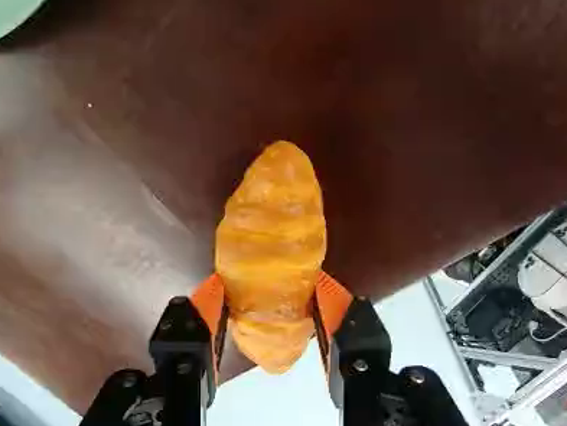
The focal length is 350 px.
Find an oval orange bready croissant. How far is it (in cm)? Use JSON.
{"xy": [270, 253], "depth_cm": 16.3}
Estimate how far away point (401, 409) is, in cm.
11.5
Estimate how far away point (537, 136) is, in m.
0.171
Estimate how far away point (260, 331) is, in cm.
17.7
